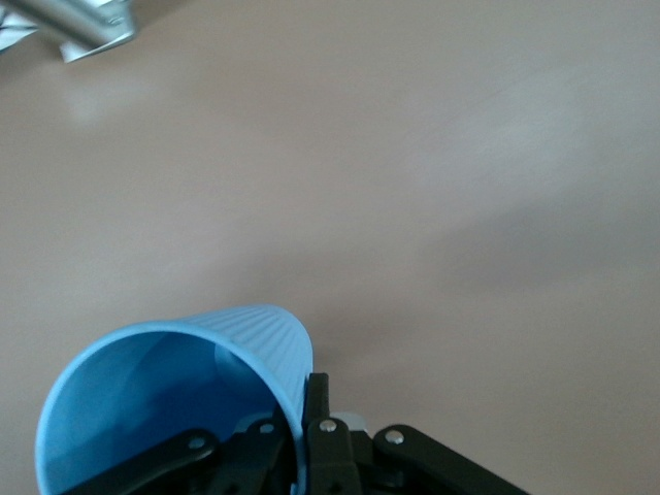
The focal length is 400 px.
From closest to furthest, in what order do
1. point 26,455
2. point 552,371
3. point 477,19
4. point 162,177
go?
point 477,19 → point 552,371 → point 162,177 → point 26,455

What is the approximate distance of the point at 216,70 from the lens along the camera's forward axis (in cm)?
42.3

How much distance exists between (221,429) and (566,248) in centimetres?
36.1

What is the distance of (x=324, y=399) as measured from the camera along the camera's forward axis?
13.8 cm

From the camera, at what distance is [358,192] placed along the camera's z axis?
0.42 metres

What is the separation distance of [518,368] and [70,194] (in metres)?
0.54

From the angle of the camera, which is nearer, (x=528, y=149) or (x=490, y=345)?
(x=528, y=149)

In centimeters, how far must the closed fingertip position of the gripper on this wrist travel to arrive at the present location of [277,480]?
5.7

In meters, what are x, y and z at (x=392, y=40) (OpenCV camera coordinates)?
(0.060, -0.209, 0.397)

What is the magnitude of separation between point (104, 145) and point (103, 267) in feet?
0.46

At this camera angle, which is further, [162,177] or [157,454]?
[162,177]

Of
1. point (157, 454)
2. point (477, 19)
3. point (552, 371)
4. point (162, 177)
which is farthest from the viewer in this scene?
point (162, 177)

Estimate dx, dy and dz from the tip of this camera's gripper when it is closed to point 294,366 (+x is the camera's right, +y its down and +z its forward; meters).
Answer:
(-0.006, -0.007, 0.015)

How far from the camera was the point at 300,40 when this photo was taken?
0.41 metres

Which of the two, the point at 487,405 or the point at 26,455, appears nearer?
the point at 487,405

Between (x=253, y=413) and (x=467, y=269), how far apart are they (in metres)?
0.27

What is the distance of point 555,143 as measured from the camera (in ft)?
1.27

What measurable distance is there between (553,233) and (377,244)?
6.87 inches

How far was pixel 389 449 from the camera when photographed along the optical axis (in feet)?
0.34

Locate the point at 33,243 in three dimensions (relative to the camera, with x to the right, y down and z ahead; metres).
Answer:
(-0.359, -0.006, 0.475)

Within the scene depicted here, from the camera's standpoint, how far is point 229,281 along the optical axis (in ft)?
1.47

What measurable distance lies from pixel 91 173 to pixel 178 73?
154 millimetres

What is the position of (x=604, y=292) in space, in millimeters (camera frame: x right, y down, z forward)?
(271, 43, 394)

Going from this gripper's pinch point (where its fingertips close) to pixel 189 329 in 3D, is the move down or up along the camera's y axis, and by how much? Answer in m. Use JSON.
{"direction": "up", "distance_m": 0.033}

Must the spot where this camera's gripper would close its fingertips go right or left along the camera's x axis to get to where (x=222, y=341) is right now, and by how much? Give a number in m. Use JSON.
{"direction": "left", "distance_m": 0.024}

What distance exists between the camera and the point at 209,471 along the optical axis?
4.12 inches

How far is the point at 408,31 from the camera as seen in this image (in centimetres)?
39.4
